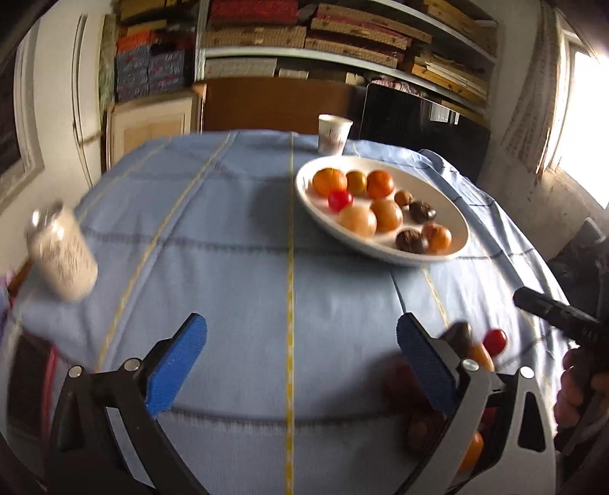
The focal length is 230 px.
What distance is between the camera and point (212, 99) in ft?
3.34

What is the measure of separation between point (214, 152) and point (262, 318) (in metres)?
0.39

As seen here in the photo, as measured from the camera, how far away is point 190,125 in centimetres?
102.0

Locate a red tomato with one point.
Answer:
[495, 340]

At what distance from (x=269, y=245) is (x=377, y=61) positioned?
1350 millimetres

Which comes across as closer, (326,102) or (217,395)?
(217,395)

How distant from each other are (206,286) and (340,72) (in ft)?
4.59

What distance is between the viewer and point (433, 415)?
0.12 metres

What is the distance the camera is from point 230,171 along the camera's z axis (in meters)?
0.37

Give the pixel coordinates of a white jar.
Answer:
(63, 254)

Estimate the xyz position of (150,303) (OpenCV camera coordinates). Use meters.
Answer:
(-0.136, 0.047, 0.177)

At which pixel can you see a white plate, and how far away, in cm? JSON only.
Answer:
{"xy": [453, 213], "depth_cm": 31.0}

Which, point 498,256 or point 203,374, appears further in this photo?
point 498,256

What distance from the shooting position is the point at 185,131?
3.390 ft

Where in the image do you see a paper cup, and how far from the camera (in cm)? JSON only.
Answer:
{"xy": [335, 134], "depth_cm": 43.7}

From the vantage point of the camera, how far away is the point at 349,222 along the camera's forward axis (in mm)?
245

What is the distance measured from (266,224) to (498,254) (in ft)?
1.23

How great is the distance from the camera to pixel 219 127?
1.12 metres

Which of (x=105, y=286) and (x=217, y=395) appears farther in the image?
(x=105, y=286)

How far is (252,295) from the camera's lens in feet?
0.66

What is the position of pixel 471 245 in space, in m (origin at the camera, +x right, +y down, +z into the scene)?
(0.275, -0.009, 0.307)
